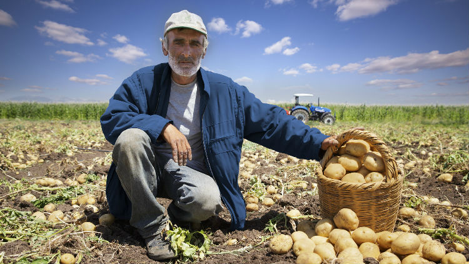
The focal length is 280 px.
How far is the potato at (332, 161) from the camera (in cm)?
251.4
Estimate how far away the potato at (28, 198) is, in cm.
322.1
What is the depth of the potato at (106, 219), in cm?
269.5
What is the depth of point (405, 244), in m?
1.953
